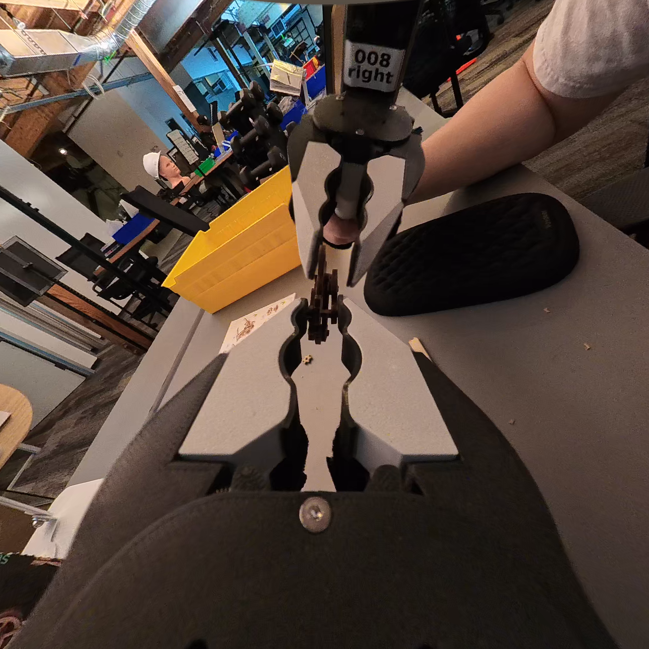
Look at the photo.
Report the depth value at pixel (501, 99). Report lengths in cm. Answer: Depth: 29.1 cm.
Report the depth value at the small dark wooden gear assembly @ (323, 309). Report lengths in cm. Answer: Depth: 13.8 cm.
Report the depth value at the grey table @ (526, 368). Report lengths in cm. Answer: Depth: 18.5 cm.
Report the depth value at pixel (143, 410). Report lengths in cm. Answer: Depth: 46.0 cm.
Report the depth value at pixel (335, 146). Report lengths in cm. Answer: Depth: 19.2 cm.
